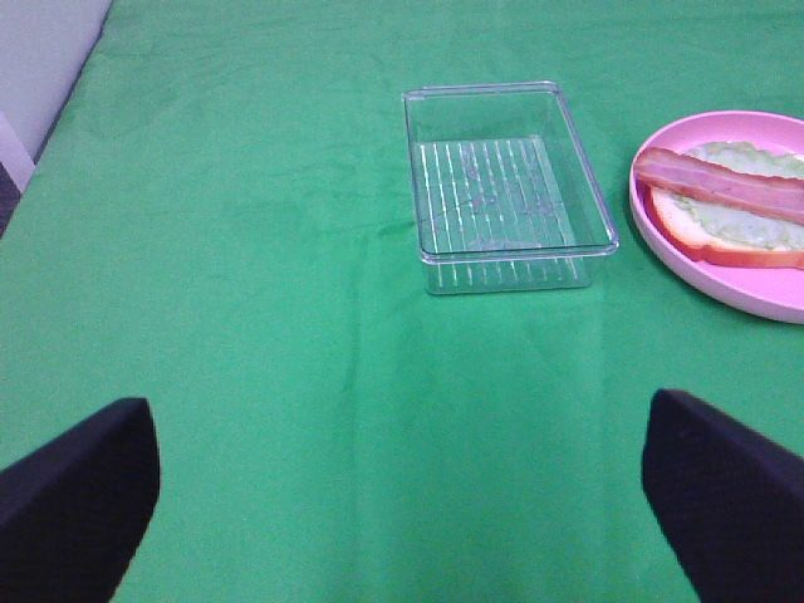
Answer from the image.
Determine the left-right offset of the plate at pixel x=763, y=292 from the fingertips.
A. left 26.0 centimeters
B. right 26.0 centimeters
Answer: B
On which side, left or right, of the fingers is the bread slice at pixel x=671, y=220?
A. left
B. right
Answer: B
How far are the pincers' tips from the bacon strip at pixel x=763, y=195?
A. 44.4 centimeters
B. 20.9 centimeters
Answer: A
